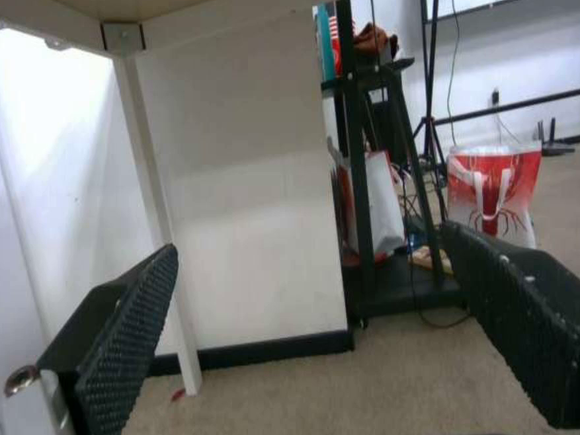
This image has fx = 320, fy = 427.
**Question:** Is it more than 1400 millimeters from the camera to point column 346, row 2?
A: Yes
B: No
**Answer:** B

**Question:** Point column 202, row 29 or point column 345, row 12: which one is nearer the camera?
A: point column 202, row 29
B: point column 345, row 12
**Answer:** A

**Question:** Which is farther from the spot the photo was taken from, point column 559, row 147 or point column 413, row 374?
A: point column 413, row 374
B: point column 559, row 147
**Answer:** B

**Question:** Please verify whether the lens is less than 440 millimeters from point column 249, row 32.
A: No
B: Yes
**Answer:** A

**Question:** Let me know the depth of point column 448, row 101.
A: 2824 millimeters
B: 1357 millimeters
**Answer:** A

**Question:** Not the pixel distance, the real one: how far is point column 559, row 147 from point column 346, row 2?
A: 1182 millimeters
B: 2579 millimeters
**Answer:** B

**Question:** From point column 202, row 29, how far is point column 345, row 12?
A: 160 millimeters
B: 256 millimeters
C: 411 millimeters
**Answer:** C

